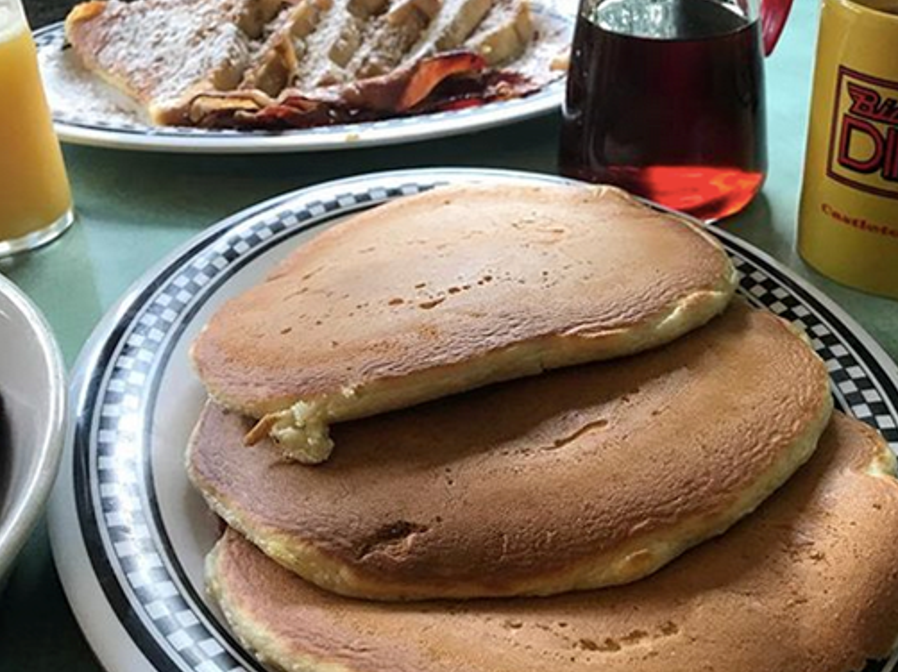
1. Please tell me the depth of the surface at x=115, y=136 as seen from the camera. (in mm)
830
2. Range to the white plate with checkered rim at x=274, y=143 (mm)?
824
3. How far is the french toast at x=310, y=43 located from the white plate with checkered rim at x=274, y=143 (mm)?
134
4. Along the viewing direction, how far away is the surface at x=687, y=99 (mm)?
748
